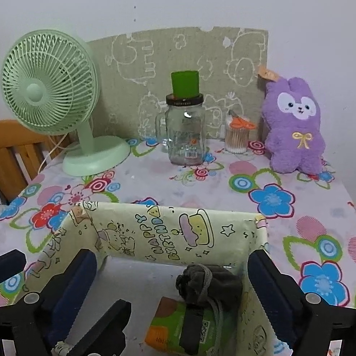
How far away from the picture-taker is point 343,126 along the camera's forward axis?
473 millimetres

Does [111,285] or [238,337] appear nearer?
[238,337]

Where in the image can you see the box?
[173,230]

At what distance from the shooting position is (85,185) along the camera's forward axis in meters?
0.43

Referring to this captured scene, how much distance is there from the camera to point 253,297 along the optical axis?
0.15 metres

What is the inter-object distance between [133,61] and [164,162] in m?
0.26

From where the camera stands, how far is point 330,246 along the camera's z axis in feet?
0.85

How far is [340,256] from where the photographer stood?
24.3 cm

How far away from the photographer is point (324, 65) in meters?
0.40

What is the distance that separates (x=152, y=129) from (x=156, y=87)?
11.8 cm

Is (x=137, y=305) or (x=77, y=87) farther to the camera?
(x=77, y=87)

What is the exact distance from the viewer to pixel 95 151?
1.649 ft

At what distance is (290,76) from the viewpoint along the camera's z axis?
44.3 centimetres

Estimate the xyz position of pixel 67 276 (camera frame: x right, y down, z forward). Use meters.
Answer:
(-0.049, 0.043, 0.083)

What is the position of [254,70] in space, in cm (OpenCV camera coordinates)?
(17.7, -25.2, 45.6)

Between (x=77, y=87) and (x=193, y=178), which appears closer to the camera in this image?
(x=77, y=87)

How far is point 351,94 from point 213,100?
0.38m

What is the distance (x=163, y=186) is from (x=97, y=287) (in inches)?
8.84
